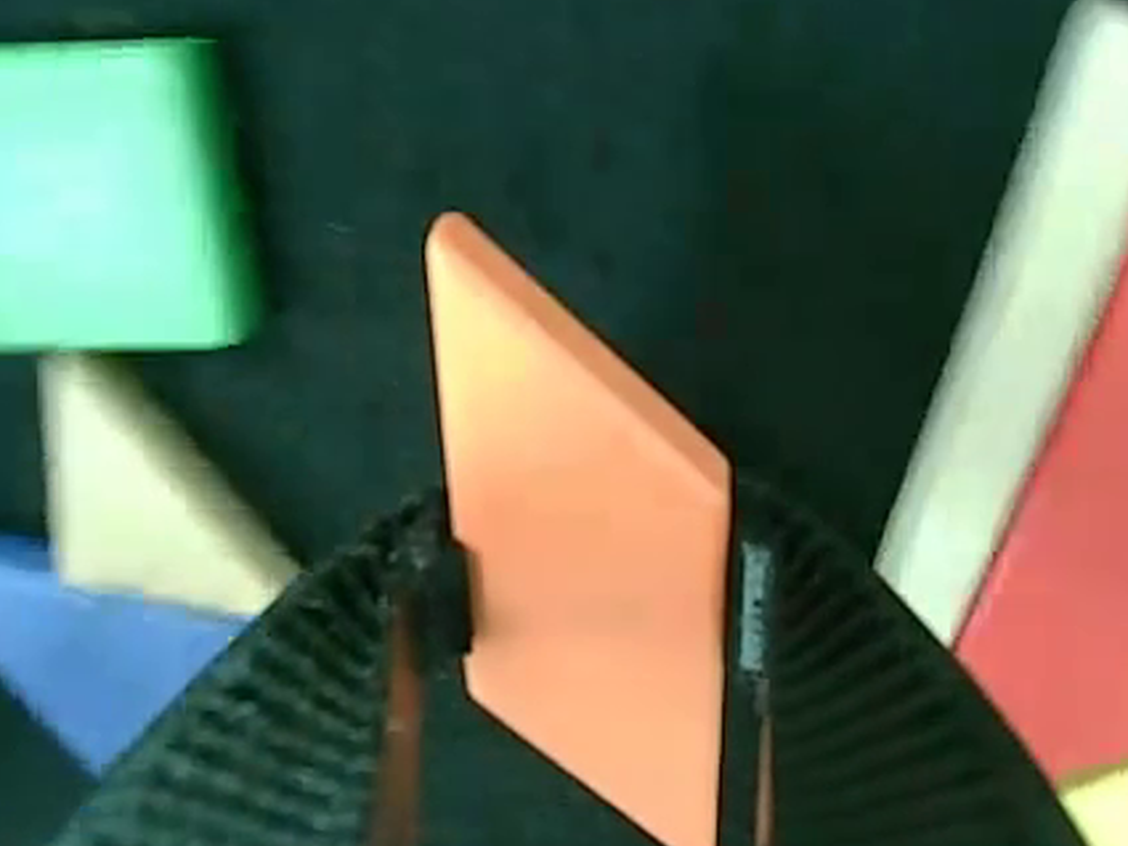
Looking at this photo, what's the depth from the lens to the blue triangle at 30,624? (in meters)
roughly 0.175 m

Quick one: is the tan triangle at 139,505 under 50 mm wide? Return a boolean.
true

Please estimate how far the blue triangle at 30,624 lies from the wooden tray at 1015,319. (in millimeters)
roughly 143 mm

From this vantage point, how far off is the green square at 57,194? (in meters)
roughly 0.147 m

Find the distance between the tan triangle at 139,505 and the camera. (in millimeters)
roughly 166 mm

